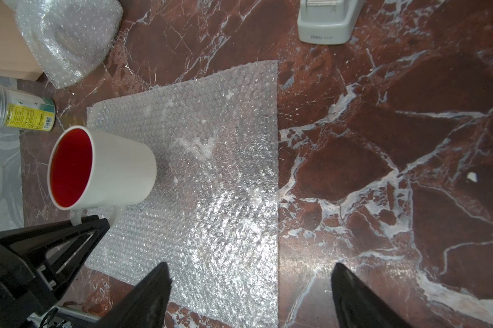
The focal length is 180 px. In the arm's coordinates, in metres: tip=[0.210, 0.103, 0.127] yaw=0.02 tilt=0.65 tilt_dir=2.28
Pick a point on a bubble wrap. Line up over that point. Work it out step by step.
Bubble wrap: pixel (203, 224)
Going straight down, the gripper lands at: (297, 216)
Error right in the image ≈ -0.127 m
Error up in the image ≈ -0.023 m
Image right, in the arm's axes = (cos(yaw), sin(yaw)) = (cos(0.02), sin(0.02)) = (1.000, 0.020)
Image up, in the arm's axes = (-sin(yaw), cos(yaw)) = (-0.020, 1.000)
Move = error right · image right + error up · image up = -0.127 · (1.000, 0.020) + (-0.023) · (-0.020, 1.000) = (-0.127, -0.026) m
New position = tip + move = (0.210, 0.103) + (-0.127, -0.026) = (0.083, 0.077) m
Distance to move = √((-0.127)² + (-0.026)²) = 0.130 m
Lined up before moving (within 0.02 m)? 0.130 ≥ 0.02, so no
